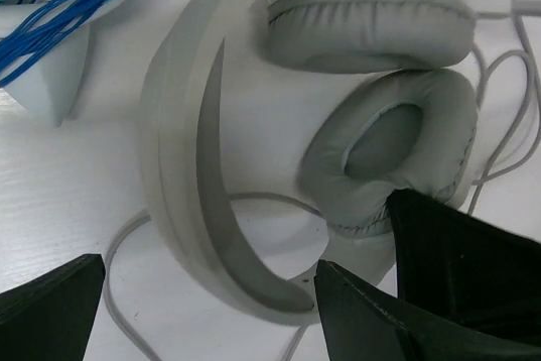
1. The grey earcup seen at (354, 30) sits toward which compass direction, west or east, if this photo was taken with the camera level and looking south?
west
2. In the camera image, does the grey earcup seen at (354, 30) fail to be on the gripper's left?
yes
